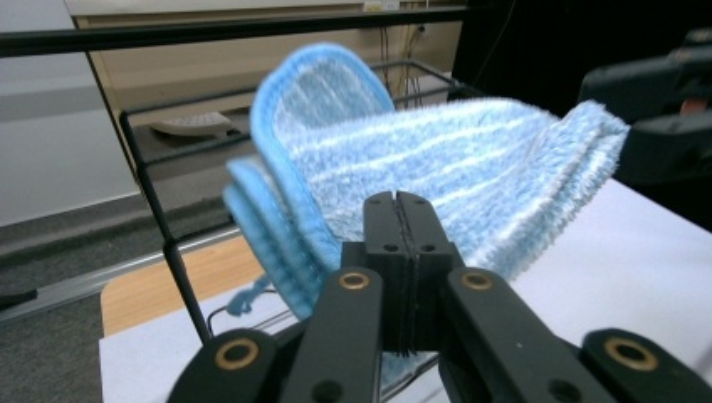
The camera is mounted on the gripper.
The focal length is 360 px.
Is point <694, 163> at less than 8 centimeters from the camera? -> No
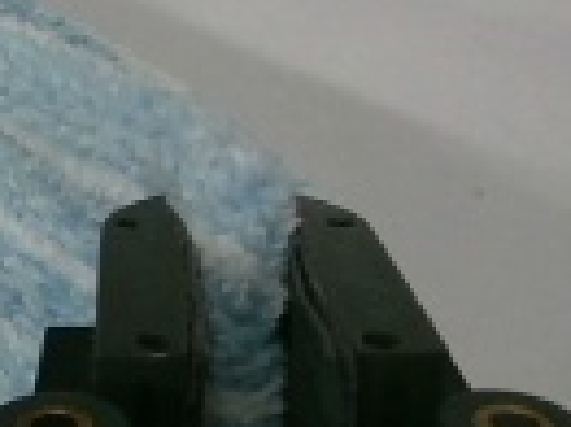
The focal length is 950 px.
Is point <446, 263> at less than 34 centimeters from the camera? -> Yes
